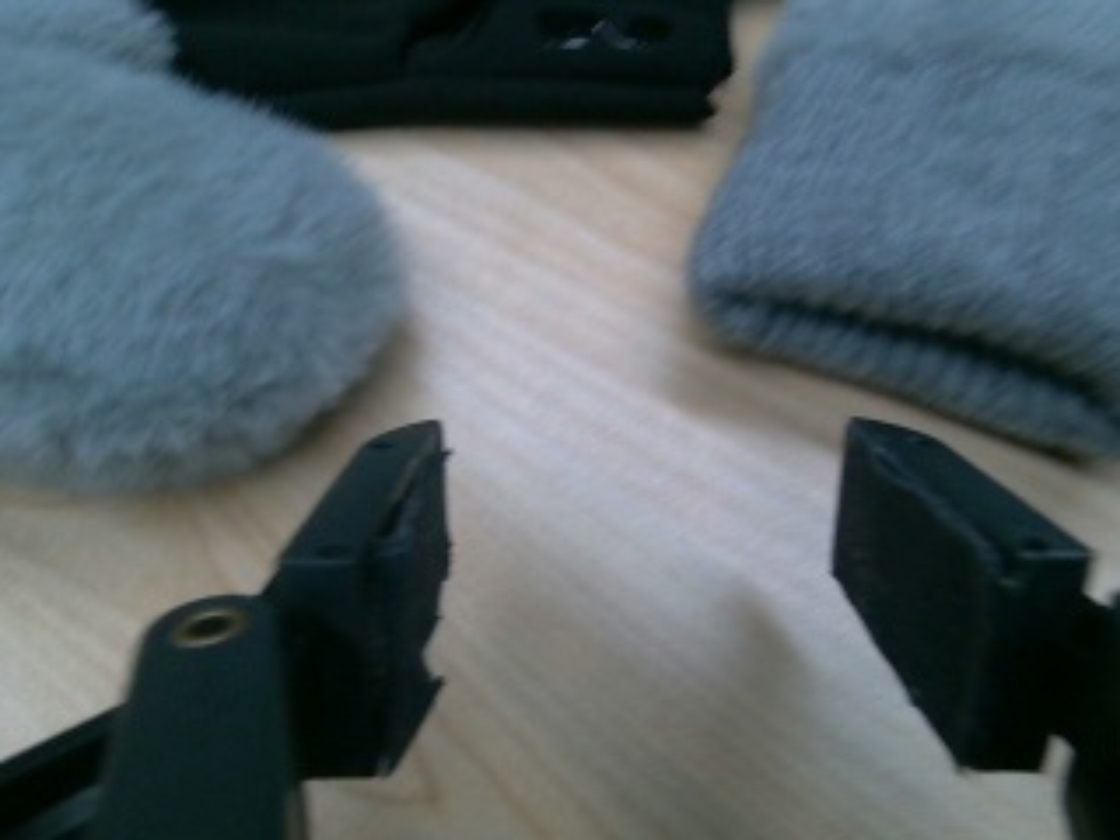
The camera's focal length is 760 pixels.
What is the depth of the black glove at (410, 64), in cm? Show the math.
Real size ≈ 11.9 cm
Edge pixels: (180, 64), (729, 64)
Apparent size = 729 - 180 = 549 px
Depth = focal length × real size / apparent size = 760 × 11.9 / 549 = 16.5 cm
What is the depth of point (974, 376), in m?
0.13
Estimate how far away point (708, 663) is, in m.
0.12
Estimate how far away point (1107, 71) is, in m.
0.13
